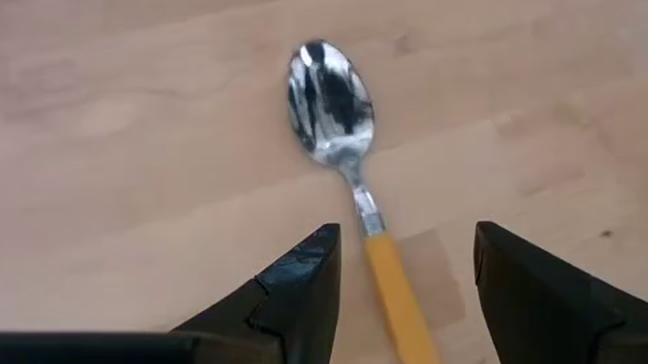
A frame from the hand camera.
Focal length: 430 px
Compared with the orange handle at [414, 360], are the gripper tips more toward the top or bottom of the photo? top
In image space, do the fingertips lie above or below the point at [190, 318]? above
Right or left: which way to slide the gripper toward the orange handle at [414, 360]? right
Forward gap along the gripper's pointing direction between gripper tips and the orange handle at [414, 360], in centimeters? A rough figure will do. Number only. 7
